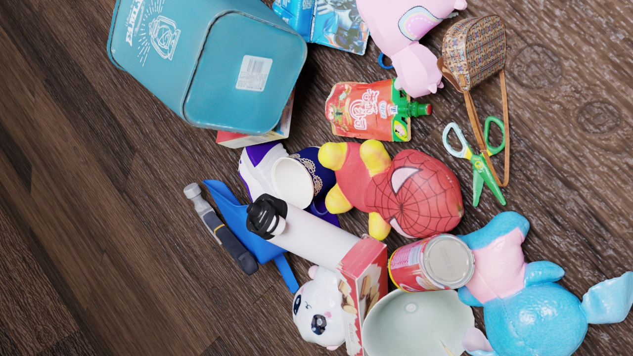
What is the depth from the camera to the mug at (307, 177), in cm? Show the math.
Edges: (278, 197), (326, 167)
Physical size parallel to the image plane ≈ 9.1 cm
Size in the image = √((326 - 278)² + (197 - 167)²) = 57 px
Focal length ≈ 450 px
Distance = focal length · physical size / size in the image = 450 · 9.1 / 57 = 71.8 cm
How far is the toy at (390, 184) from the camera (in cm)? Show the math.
Edges: (325, 196), (462, 196)
Physical size parallel to the image plane ≈ 18.9 cm
Size in the image = 462 - 325 = 137 px
Distance = focal length · physical size / size in the image = 450 · 18.9 / 137 = 62.1 cm
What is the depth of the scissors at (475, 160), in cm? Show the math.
Edges: (449, 123), (505, 205)
Physical size parallel to the image plane ≈ 12.8 cm
Size in the image = √((505 - 449)² + (205 - 123)²) = 99 px
Distance = focal length · physical size / size in the image = 450 · 12.8 / 99 = 58.2 cm
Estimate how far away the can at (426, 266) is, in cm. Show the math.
Edges: (388, 267), (474, 260)
Physical size parallel to the image plane ≈ 11.2 cm
Size in the image = √((474 - 388)² + (267 - 260)²) = 86 px
Distance = focal length · physical size / size in the image = 450 · 11.2 / 86 = 58.6 cm
